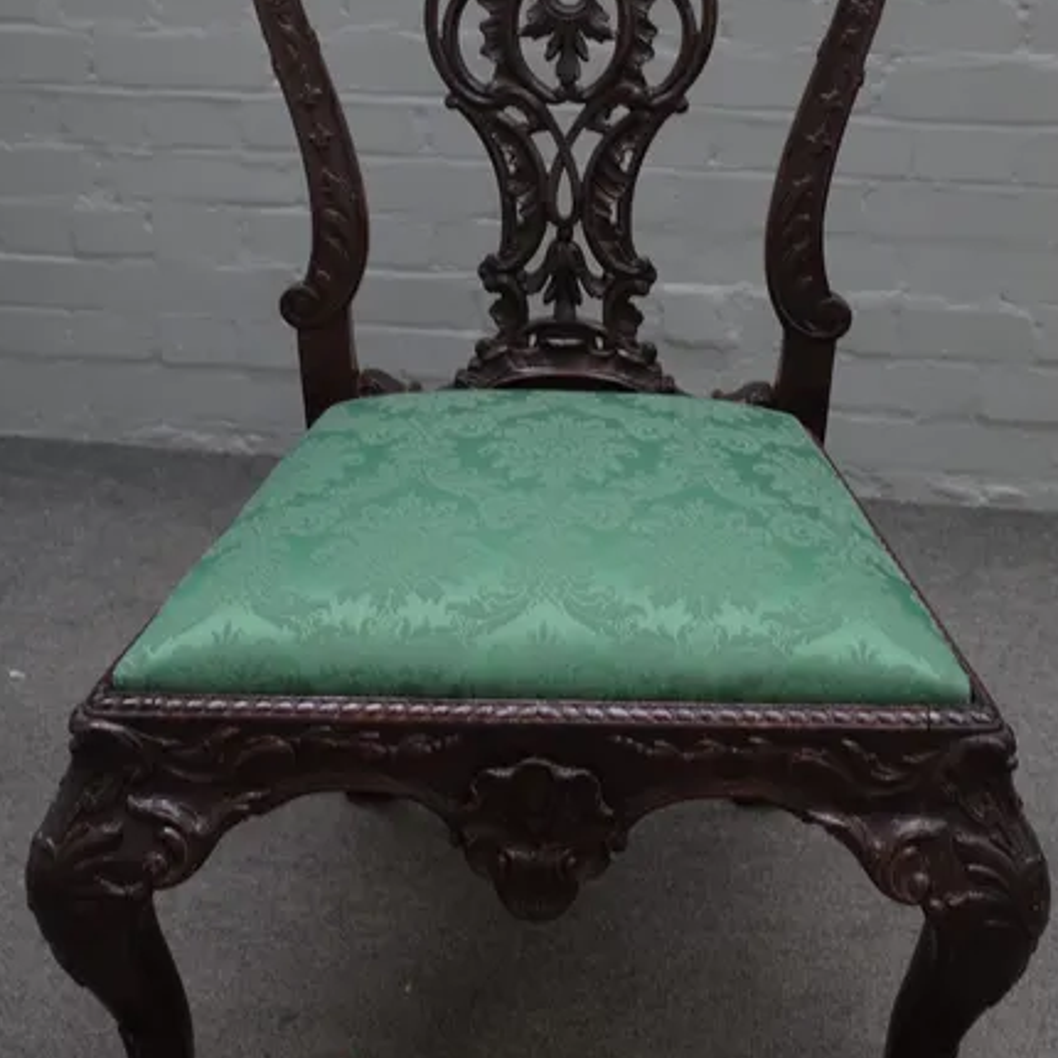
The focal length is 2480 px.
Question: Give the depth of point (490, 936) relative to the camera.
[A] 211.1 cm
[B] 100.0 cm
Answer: A

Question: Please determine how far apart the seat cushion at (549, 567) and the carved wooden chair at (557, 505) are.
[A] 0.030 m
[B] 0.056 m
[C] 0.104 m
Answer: C

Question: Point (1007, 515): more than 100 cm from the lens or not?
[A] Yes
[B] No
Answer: A

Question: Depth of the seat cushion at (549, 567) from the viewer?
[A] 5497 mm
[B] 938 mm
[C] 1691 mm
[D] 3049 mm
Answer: C

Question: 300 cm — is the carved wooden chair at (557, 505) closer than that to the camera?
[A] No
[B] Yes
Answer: B

